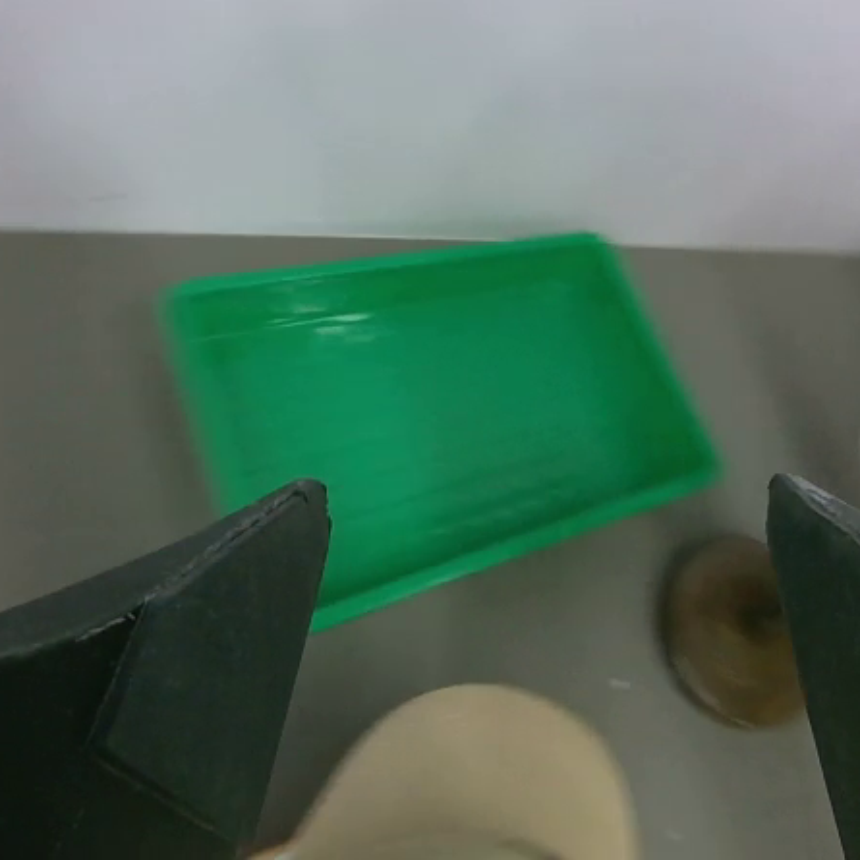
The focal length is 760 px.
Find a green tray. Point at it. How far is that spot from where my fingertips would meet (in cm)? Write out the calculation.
Where the fingertips would meet: at (544, 494), depth ≈ 14.9 cm
Green tray: at (484, 404), depth ≈ 62.0 cm
Forward = object depth - fingertip depth = 62.0 - 14.9 = 47.1 cm
Right of the fingertips ≈ -4.6 cm
Down from the fingertips ≈ -1.3 cm
Total distance = √(forward² + right² + down²) = √(47.1² + (-4.6)² + (-1.3)²) = 47.3 cm
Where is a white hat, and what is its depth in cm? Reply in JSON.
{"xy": [476, 772], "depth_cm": 35.2}
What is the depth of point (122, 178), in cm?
51.7
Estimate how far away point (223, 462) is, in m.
0.510
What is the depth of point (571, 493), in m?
0.615
